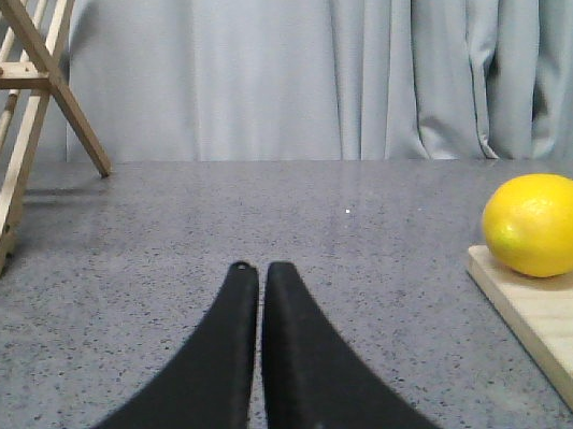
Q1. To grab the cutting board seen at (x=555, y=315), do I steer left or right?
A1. Right for the cutting board.

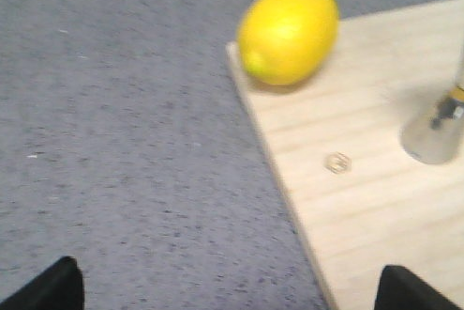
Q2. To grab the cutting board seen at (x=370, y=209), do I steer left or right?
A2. Right for the cutting board.

